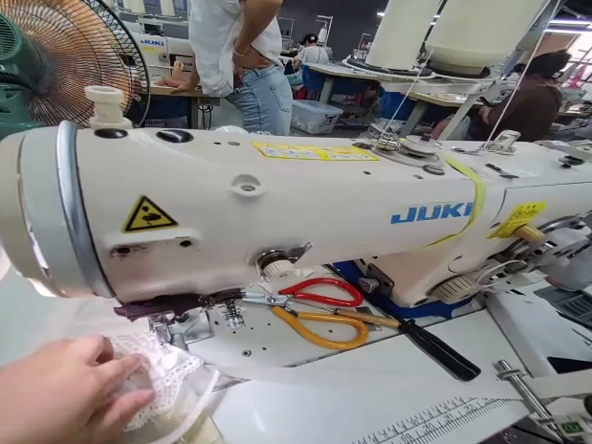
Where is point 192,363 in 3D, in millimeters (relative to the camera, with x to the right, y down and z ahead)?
(-88, 159, 241)

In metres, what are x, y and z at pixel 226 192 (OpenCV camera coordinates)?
(-0.032, -0.017, 0.137)

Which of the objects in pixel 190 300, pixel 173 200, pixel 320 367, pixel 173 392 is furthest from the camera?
pixel 320 367

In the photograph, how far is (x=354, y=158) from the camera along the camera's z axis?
7.91 inches

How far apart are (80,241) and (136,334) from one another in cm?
21.2

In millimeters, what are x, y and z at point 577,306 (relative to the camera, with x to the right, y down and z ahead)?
(412, 167, 472)

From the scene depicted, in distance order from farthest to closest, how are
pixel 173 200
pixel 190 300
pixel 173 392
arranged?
pixel 173 392 > pixel 190 300 > pixel 173 200

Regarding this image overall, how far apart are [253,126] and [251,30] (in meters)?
0.360

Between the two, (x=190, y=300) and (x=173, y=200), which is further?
(x=190, y=300)

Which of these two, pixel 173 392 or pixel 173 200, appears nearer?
pixel 173 200

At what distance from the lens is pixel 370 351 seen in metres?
0.311

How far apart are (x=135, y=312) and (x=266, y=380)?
0.538ft

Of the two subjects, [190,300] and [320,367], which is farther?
[320,367]

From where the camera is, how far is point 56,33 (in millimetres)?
567

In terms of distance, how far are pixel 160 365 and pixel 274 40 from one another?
1.238m

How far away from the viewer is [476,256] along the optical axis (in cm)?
29.3

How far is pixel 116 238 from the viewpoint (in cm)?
11.7

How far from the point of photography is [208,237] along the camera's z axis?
137mm

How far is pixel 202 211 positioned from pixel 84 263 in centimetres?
5.6

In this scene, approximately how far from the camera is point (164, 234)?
125 mm

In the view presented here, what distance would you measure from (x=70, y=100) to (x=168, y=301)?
2.300ft

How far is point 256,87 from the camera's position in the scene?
1.086 metres

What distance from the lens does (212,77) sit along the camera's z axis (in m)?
1.078
